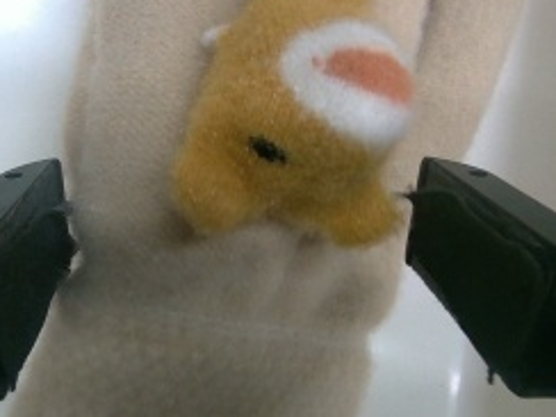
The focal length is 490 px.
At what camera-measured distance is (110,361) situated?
8.3 cm

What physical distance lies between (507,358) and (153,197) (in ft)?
0.204

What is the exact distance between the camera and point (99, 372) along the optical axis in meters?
0.081

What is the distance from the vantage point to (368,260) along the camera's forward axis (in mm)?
105

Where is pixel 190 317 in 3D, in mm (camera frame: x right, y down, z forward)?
(-16, 20, 90)

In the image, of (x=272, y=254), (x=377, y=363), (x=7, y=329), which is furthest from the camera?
(x=377, y=363)

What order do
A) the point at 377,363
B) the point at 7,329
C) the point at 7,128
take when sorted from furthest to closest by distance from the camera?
1. the point at 377,363
2. the point at 7,128
3. the point at 7,329

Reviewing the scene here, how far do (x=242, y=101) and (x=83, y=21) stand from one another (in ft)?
0.236

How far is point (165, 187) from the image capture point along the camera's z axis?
85 mm

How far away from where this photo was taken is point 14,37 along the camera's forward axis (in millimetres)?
116

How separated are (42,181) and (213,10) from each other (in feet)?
0.146

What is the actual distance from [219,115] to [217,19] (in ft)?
0.074

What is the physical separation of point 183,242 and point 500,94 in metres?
0.121

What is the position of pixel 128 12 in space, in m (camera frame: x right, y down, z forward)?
(-0.026, -0.034, 0.083)

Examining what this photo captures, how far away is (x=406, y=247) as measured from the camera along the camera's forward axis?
4.18 inches

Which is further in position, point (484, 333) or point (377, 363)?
point (377, 363)

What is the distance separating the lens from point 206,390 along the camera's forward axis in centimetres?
9.1

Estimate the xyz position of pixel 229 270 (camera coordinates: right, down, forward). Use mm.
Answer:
(-9, 11, 90)

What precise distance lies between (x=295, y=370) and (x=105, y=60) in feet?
0.223

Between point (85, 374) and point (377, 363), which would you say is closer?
point (85, 374)

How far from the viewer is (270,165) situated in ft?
0.253

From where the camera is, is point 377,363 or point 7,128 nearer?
point 7,128

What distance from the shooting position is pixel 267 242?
0.090 m
